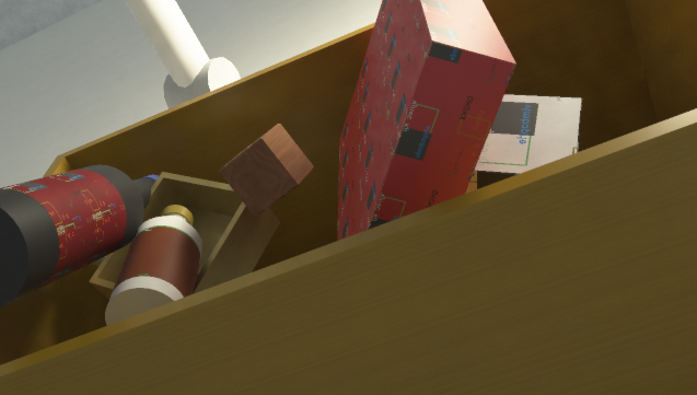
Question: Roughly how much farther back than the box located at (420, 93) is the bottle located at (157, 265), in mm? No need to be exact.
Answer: 157 mm

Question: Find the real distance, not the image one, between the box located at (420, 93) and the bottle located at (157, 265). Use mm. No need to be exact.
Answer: 269 mm

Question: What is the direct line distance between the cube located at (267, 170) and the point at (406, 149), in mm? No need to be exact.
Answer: 216 mm

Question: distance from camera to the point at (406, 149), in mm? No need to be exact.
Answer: 505 mm

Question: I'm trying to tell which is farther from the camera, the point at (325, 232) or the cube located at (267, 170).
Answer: The point at (325, 232)

